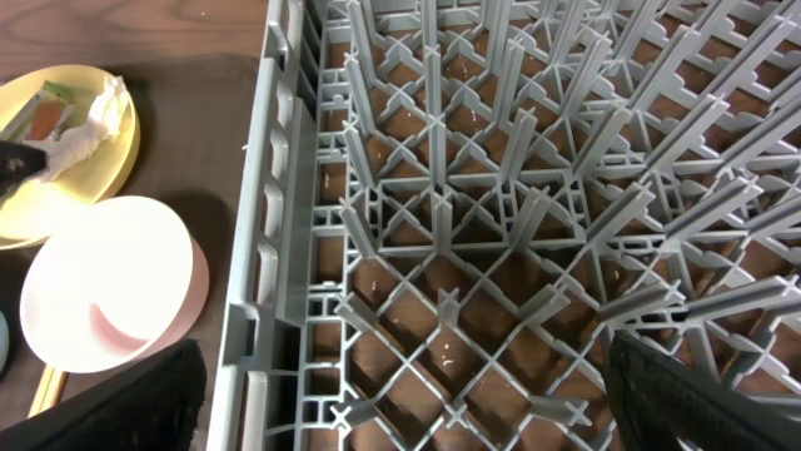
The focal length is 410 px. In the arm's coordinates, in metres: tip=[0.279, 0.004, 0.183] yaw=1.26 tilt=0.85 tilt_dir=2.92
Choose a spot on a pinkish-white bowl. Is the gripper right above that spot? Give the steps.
Pinkish-white bowl: pixel (115, 290)
Going straight down, the gripper lands at: (427, 391)
Offset right in the image ≈ -0.237 m
Offset up in the image ≈ 0.071 m
Image right, in the arm's axes = (cos(yaw), sin(yaw)) = (cos(1.26), sin(1.26)) = (0.306, 0.952)
Image up, in the arm's axes = (-sin(yaw), cos(yaw)) = (-0.952, 0.306)
Move = offset right * image right + offset up * image up = -0.237 * (0.306, 0.952) + 0.071 * (-0.952, 0.306) = (-0.140, -0.204) m
Goal = tip + move = (0.279, 0.004) + (-0.140, -0.204) = (0.139, -0.200) m
Length of the move = sqrt((-0.140)^2 + (-0.204)^2) = 0.247 m
Lined up (within 0.02 m)? 0.247 >= 0.02, so no
